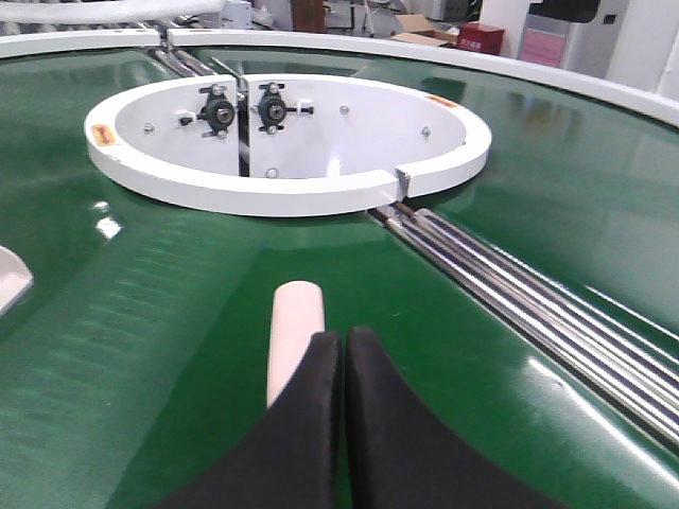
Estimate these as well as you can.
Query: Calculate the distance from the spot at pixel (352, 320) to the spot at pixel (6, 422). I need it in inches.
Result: 10.6in
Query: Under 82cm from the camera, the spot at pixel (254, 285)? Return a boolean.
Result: true
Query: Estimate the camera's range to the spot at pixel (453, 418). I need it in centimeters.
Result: 38.6cm
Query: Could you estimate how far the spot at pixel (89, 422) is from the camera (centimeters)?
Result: 36.3cm
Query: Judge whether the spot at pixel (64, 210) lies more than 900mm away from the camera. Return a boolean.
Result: false
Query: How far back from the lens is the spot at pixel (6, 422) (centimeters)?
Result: 35.7cm
